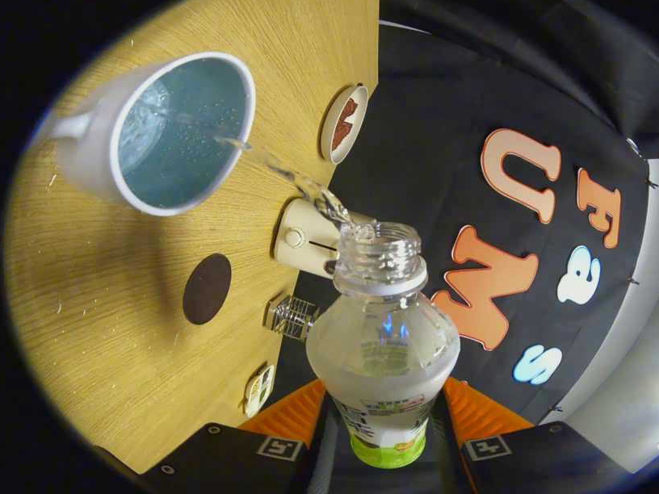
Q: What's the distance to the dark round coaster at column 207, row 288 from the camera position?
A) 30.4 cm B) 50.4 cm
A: A) 30.4 cm
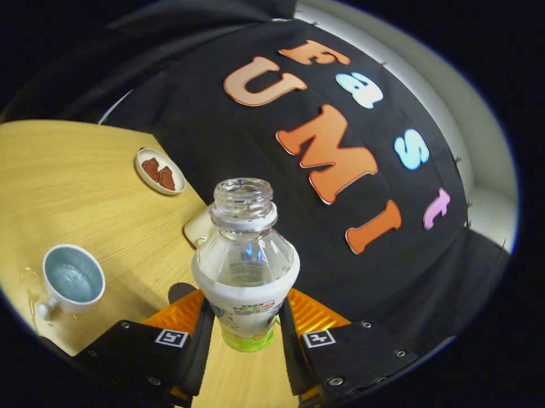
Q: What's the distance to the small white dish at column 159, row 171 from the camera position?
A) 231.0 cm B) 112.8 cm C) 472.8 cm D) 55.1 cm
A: D) 55.1 cm
